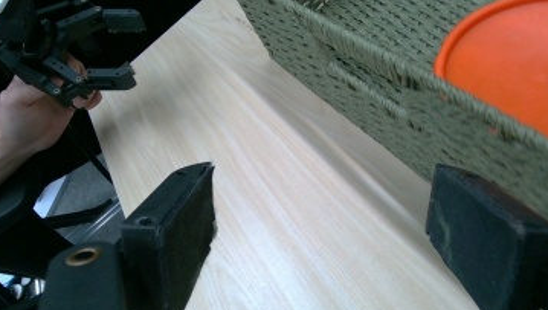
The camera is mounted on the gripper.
> Camera-to-orange round plate at (545, 67) range in centimetres? Round it. Digits only.
23
> What depth would a depth sensor at the camera report for the green woven basket at (393, 60) in centimetres? Round it. Digits only.
17
> Camera distance of the point at (139, 100) in centimetres? Round it. Digits only.
49
